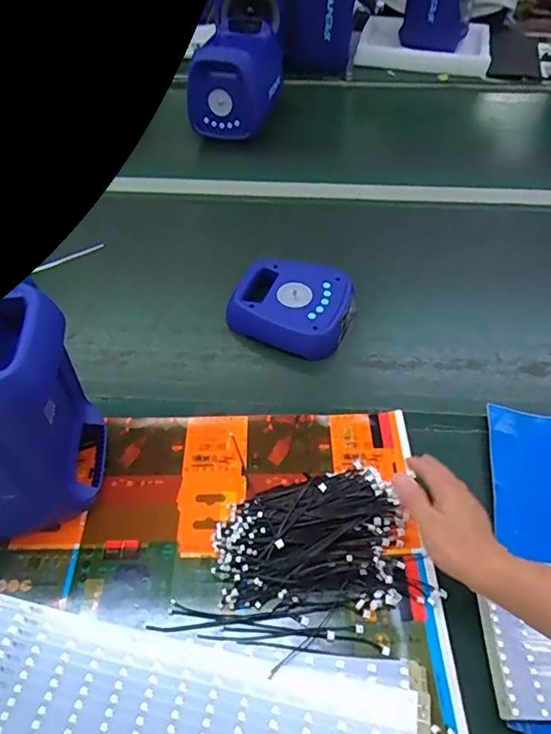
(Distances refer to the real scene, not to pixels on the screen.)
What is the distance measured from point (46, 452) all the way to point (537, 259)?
2.598 feet

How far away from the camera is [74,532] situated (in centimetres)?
53.0

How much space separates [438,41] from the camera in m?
1.239

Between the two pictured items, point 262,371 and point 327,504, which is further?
point 262,371

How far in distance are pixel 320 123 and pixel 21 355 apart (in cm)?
118.3

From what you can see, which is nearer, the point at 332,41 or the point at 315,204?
the point at 315,204

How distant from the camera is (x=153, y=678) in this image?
0.438 metres

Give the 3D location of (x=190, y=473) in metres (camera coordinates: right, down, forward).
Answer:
(-0.098, 0.124, 0.575)

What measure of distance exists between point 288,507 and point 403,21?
1.277m

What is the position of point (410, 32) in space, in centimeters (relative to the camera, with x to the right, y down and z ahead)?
(34.0, -84.2, 124.6)

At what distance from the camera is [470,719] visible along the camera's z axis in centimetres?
43.0

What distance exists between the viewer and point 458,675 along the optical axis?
1.476 ft

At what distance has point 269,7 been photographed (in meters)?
1.056

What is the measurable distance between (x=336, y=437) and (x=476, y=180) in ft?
3.347

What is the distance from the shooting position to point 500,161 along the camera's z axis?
123.7 centimetres

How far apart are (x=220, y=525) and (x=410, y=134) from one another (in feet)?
3.839

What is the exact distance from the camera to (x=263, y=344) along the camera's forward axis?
0.710 metres

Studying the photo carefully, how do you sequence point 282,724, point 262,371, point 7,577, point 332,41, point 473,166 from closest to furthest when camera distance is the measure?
point 282,724
point 7,577
point 262,371
point 332,41
point 473,166

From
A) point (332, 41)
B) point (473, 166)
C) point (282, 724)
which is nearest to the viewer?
point (282, 724)

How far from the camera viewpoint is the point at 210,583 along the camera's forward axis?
49.8 cm

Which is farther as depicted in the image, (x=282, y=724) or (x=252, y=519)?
(x=252, y=519)

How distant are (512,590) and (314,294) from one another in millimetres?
452

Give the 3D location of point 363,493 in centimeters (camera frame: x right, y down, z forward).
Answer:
(9.5, 13.6, 53.1)
